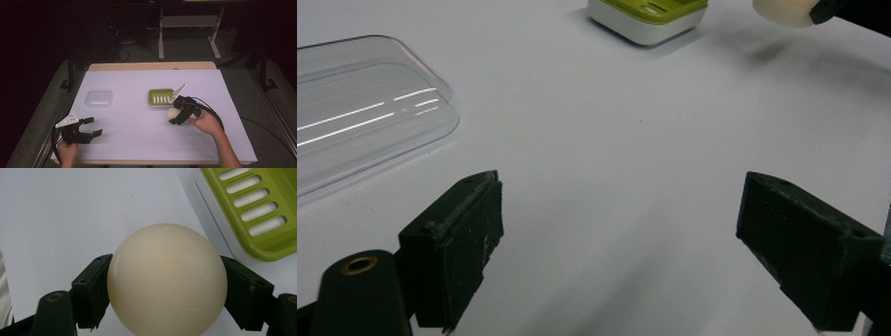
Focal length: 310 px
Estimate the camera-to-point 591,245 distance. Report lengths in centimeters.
16.5
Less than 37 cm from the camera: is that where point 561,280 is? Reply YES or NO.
YES
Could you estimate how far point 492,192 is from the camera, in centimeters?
8.5
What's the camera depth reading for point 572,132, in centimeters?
21.8
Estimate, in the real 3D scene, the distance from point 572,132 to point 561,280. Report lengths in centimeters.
10.6
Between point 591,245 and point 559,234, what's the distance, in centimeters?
1.9
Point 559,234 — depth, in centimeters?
16.6
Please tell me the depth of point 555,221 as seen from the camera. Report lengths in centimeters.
17.0
